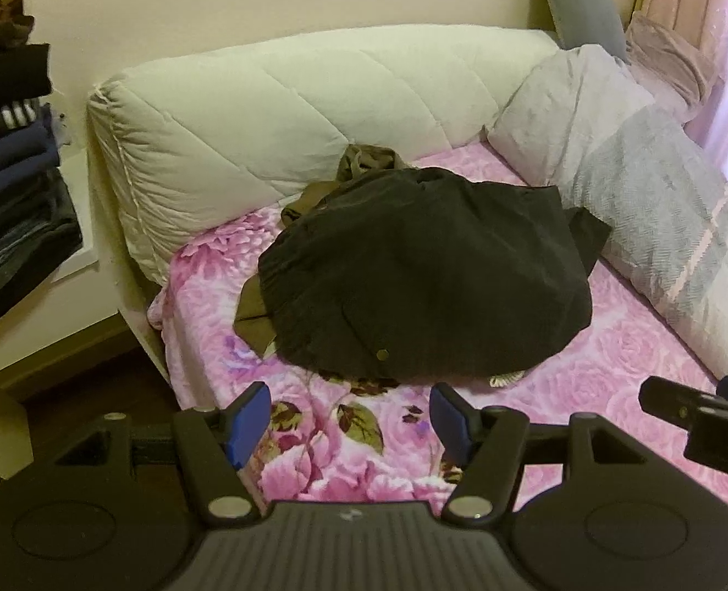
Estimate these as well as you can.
the surface at column 668, row 180 camera range (centimeters): 67.4
the surface at column 557, row 448 depth value (centimeters): 8.9
depth of the surface at column 605, row 308 (centimeters): 65.4
larger camera distance the surface at column 358, row 54 or the surface at column 203, row 332: surface at column 358, row 54
the surface at column 384, row 193 depth (from camera) (centimeters): 50.1
